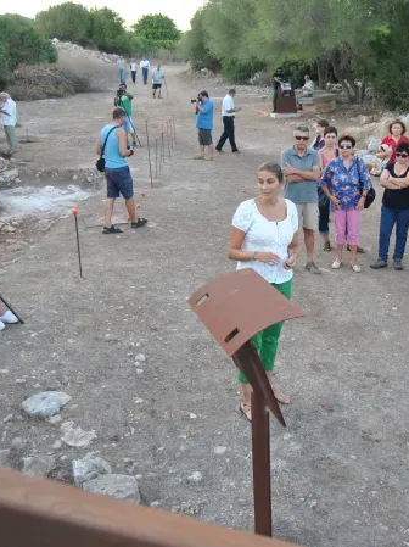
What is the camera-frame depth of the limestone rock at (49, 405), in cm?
512.1
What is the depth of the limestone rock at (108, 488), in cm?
411.3
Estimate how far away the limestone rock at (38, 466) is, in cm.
434.4
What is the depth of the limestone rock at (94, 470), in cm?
430.1
